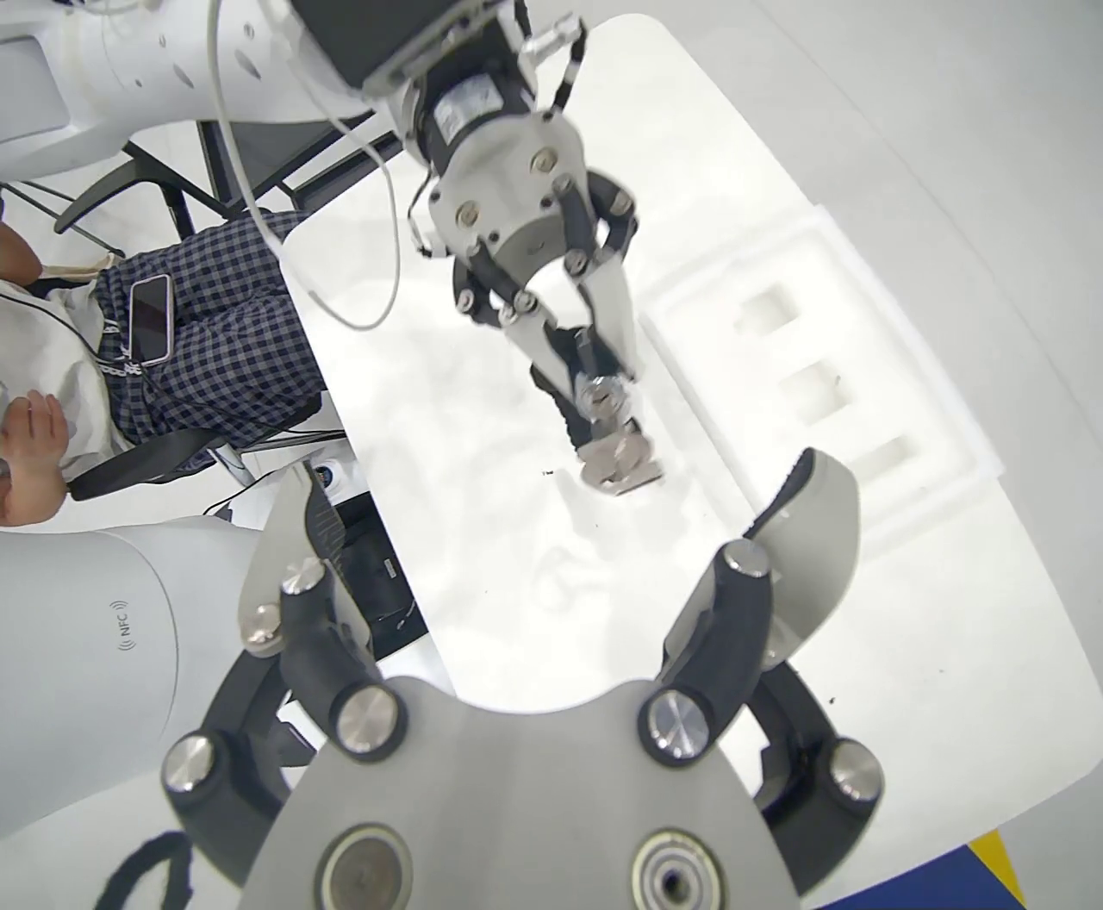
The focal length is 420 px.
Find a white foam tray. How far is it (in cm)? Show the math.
Pixel: (782, 339)
Edges: (718, 452), (914, 328)
Size in the image = √((914 - 718)² + (452 - 328)²) = 232 px
Real size ≈ 21.5 cm
Distance from the camera = focal length × real size / size in the image = 420 × 21.5 / 232 = 38.9 cm
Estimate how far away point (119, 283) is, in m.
0.663
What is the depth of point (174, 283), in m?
0.673
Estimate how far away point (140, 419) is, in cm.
64.6
